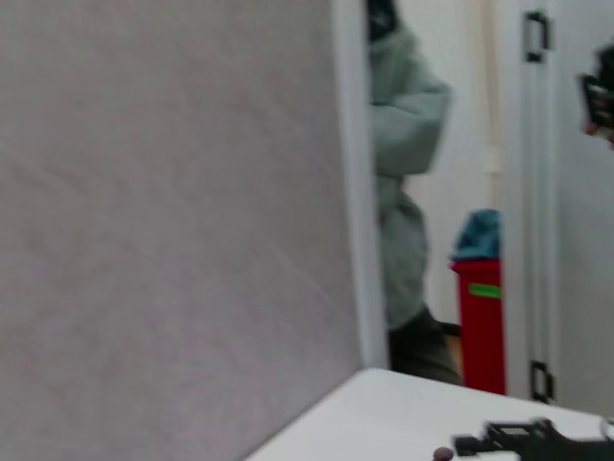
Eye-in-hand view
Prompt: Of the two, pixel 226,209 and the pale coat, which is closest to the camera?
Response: pixel 226,209

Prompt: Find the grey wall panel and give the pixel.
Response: 162,212

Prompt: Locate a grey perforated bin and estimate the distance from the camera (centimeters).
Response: not in frame

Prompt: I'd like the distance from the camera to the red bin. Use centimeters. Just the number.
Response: 167.5

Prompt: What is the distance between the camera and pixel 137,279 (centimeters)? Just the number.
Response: 57.7

